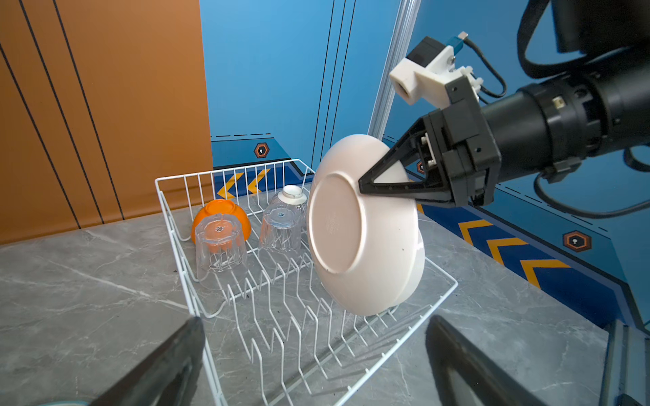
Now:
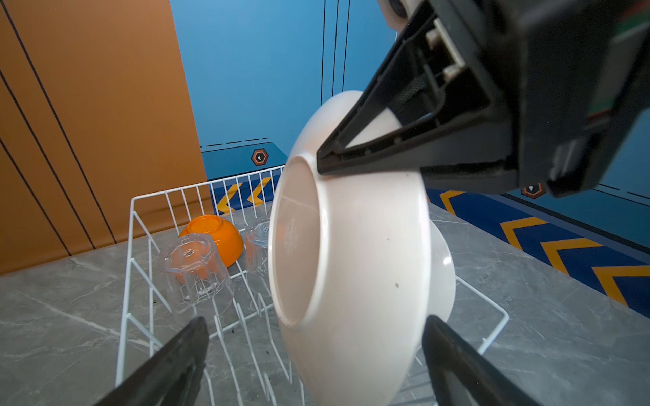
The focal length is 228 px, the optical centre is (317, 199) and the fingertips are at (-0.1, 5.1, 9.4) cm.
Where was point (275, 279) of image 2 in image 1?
[317, 248]
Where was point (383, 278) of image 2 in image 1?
[396, 246]
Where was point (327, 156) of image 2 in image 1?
[366, 184]
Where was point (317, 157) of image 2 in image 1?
[358, 183]
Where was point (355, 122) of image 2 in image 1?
[382, 168]
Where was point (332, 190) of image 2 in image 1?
[367, 202]
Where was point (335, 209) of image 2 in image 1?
[370, 212]
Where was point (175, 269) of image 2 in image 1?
[213, 241]
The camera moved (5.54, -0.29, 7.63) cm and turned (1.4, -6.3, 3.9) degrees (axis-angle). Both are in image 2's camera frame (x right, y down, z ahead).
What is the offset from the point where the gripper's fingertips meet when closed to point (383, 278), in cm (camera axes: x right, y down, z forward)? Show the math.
In image 1: (396, 246)
Lens distortion: small
Corrected for the turn = (396, 246) rotated by (-1.4, 6.3, -3.9) degrees = (429, 248)
Parallax in x = 429 - 383 = 46 px
Pixels from centre = 429 - 317 = 112 px
Depth = (focal length * move right - pixels from centre * move ahead) / parallax = (228 * 5.54 - 112 * 7.63) / 46 = (1263.12 - 854.56) / 46 = 408.56 / 46 = 8.9 cm
Right of the camera: about 2.6 cm
Down from the camera: about 2.9 cm
Offset = (right, down, depth) - fingertips = (2.6, 2.9, 8.9) - (-0.1, 5.1, 9.4) = (2.7, -2.2, -0.5) cm
Between the fingers? no
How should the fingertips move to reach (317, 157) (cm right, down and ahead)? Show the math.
In image 1: (358, 183)
Lens distortion: small
Corrected for the turn = (358, 183) rotated by (-1.4, 6.3, -3.9) degrees = (383, 185)
Parallax in x = 383 - 317 = 66 px
Pixels from centre = 383 - 317 = 66 px
Depth = (focal length * move right - pixels from centre * move ahead) / parallax = (228 * 5.54 - 66 * 7.63) / 66 = (1263.12 - 503.58) / 66 = 759.54 / 66 = 11.5 cm
Right of the camera = (x - centre x) * depth / focal length = (317 - 317) * 11.5 / 228 = 0.0 cm
Down from the camera = (y - centre y) * depth / focal length = (157 - 199) * 11.5 / 228 = -2.1 cm
Offset = (right, down, depth) - fingertips = (0.0, -2.1, 11.5) - (-0.1, 5.1, 9.4) = (0.1, -7.2, 2.1) cm
Between the fingers? no
